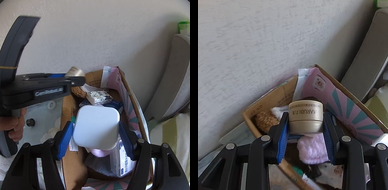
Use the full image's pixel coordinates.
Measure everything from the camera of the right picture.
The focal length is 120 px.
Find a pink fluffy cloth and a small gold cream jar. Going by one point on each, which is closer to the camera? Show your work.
Pink fluffy cloth: pixel (312, 148), depth ≈ 18.6 cm
Small gold cream jar: pixel (306, 118), depth ≈ 10.2 cm
Comparison: 10.2 < 18.6
Closer: small gold cream jar
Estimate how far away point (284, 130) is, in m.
0.096
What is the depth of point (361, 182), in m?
0.044
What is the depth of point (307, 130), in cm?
10.1
